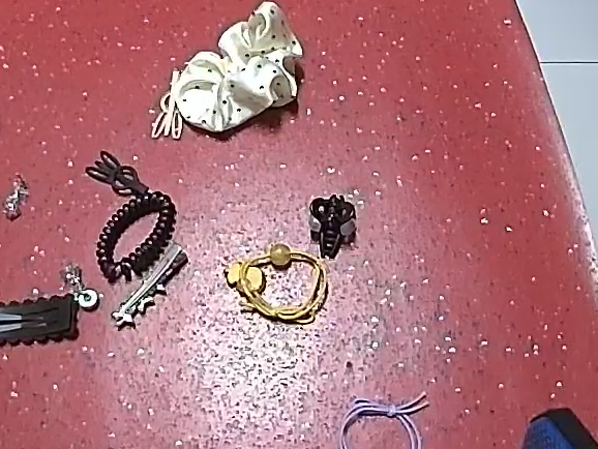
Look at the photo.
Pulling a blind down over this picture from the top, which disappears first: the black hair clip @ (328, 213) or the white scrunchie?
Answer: The white scrunchie
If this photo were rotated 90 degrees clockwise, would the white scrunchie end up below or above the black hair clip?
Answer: Above
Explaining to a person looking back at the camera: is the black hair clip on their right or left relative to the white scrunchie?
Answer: Left
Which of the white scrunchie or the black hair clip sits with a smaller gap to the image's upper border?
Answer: The white scrunchie
